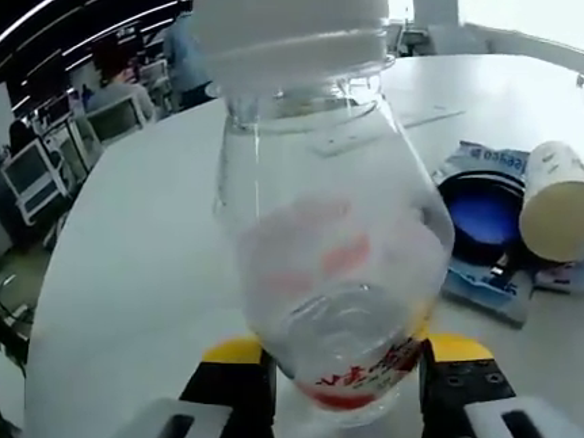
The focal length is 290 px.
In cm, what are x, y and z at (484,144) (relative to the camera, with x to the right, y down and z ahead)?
(26.1, -10.5, 32.1)

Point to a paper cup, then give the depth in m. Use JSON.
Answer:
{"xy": [564, 200], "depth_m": 0.113}

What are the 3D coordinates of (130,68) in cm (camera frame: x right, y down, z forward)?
(-175.8, -152.4, 235.8)

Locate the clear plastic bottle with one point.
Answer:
(323, 208)

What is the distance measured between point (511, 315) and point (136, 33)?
340.6 centimetres

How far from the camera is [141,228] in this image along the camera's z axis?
1.059ft

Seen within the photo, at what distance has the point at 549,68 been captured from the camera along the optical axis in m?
0.809

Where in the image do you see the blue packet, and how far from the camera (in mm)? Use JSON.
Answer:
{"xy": [515, 275], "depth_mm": 152}

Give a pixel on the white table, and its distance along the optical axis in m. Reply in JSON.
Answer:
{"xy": [148, 289], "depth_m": 0.239}

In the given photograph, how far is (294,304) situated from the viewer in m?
0.062

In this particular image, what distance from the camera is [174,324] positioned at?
0.670ft

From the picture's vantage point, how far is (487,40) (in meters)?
1.697

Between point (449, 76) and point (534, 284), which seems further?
point (449, 76)

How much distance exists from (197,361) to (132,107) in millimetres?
2097

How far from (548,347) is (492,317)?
0.158 ft

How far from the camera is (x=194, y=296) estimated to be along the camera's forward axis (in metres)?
0.223

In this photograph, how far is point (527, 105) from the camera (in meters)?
0.427

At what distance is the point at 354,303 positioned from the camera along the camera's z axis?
0.061 metres

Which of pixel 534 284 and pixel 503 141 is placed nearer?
pixel 534 284

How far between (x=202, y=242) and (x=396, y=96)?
1.560ft

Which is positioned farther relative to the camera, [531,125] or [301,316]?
[531,125]
